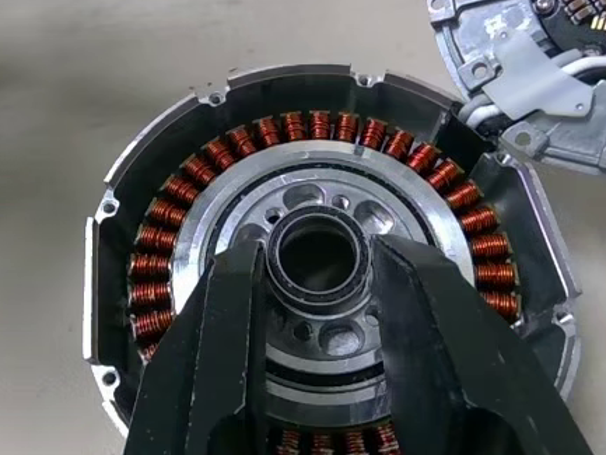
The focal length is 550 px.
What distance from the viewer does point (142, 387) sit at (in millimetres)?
63

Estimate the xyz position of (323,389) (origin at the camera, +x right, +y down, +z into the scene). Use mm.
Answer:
(3, 28, 99)

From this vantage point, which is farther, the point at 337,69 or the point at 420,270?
the point at 337,69

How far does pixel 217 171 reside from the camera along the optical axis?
0.116 m

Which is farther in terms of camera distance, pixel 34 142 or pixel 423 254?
pixel 34 142

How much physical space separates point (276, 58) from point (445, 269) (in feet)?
0.298

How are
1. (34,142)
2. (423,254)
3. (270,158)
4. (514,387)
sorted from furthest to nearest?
(34,142) > (270,158) > (423,254) > (514,387)

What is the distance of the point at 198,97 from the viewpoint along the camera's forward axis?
4.41 inches

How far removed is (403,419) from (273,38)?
109 mm

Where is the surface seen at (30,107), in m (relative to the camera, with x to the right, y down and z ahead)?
(-0.075, -0.033, 0.145)

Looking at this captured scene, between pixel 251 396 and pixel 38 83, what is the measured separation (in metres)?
0.124

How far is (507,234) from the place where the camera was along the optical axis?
0.382ft

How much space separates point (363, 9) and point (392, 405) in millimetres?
113

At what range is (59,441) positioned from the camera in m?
0.110

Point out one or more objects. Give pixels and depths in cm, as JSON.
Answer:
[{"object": "spoked rotor", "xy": [316, 268], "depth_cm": 10.7}]

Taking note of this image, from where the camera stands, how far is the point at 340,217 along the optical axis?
0.107 meters

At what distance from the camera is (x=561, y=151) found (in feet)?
0.361

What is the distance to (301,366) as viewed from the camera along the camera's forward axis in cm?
9.9
